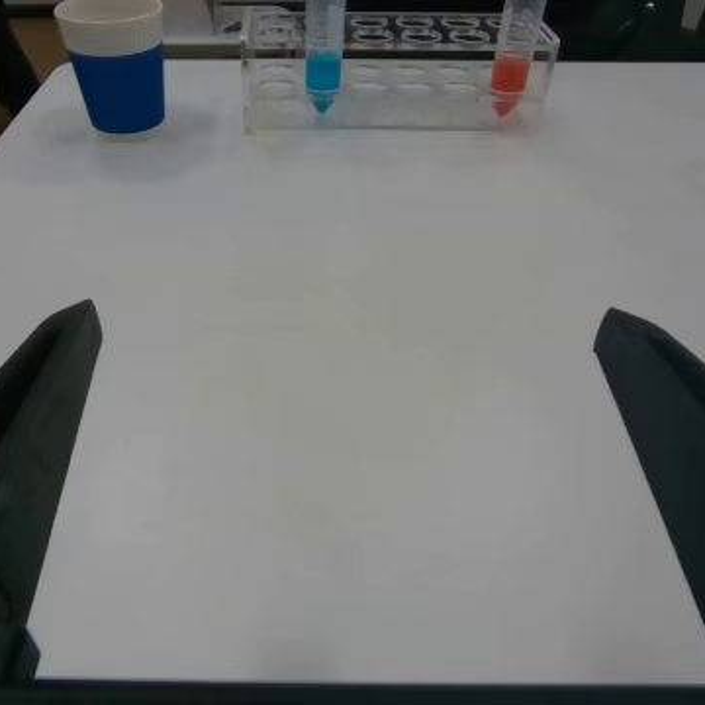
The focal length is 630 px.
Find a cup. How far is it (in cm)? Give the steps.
Position in the image: (110, 28)
Edges: (75, 67), (161, 67)
Apparent size = 161 - 75 = 86 px
Actual size: about 6.2 cm
Distance from the camera = focal length * actual size / apparent size = 630 * 6.2 / 86 = 45.4 cm
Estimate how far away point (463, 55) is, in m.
0.543
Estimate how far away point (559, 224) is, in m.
0.410
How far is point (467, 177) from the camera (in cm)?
45.7
